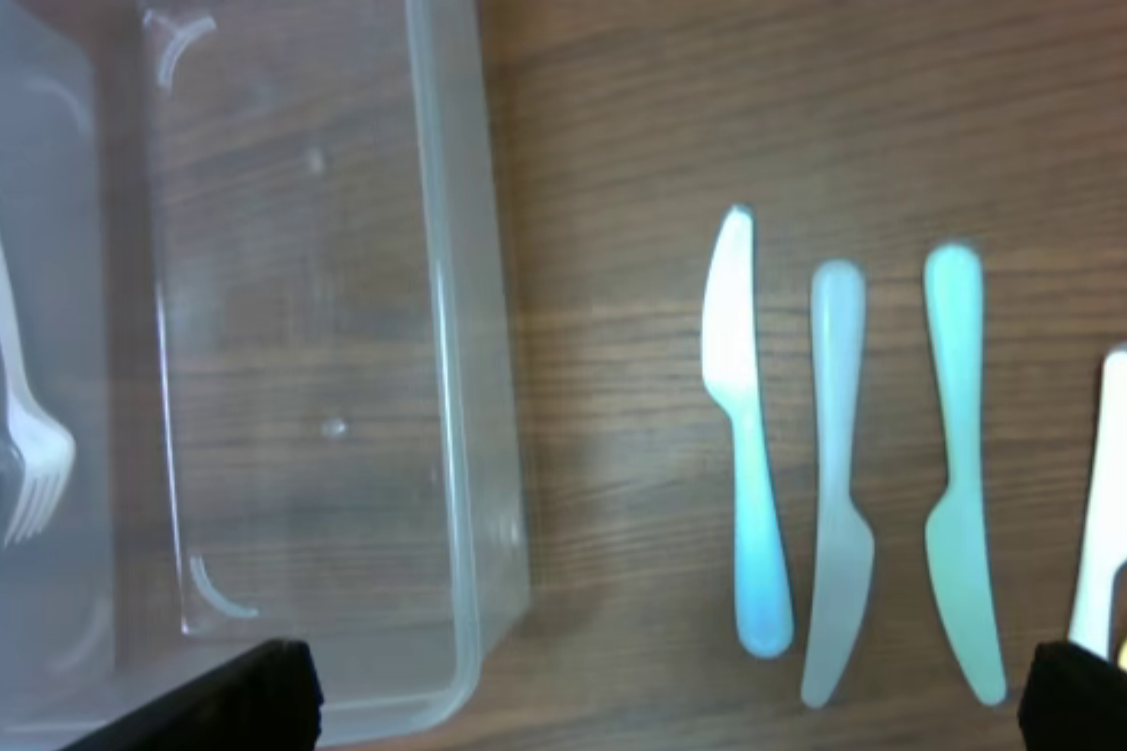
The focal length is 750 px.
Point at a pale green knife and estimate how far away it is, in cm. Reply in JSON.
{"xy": [953, 267], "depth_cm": 29.2}
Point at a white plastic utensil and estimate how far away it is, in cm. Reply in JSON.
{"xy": [845, 540], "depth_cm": 29.3}
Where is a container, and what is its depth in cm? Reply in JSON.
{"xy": [223, 152], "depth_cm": 33.8}
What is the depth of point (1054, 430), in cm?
28.6
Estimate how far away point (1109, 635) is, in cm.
27.9
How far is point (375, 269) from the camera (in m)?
0.325
